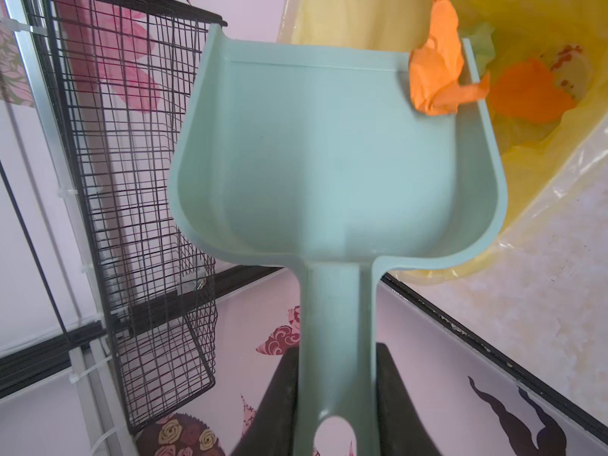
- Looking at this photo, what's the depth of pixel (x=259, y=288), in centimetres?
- 54.1 cm
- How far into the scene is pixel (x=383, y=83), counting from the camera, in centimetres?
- 14.7 cm
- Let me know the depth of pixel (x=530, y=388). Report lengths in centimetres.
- 40.0 cm
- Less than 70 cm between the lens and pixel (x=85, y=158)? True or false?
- True
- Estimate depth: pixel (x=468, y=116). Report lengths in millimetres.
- 126 mm
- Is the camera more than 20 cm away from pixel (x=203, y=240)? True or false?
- False
